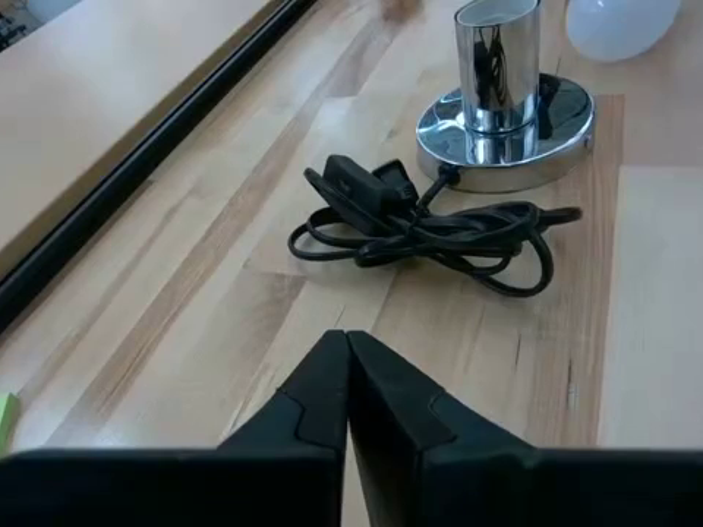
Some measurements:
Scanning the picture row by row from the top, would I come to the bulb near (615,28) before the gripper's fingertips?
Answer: Yes.
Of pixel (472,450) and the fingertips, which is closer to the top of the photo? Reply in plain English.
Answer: The fingertips are nearer the top of the photo than pixel (472,450).
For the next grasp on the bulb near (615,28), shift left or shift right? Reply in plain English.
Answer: The lateral correction needed for the bulb near (615,28) is to the right.
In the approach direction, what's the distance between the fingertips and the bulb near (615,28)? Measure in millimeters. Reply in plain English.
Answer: The gripper's remaining advance to be level with the bulb near (615,28) is 230mm.
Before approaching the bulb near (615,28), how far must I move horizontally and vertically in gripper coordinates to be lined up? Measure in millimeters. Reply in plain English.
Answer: The alignment correction needed for the bulb near (615,28) in the end effector's frame is 184mm to the right and 96mm up.
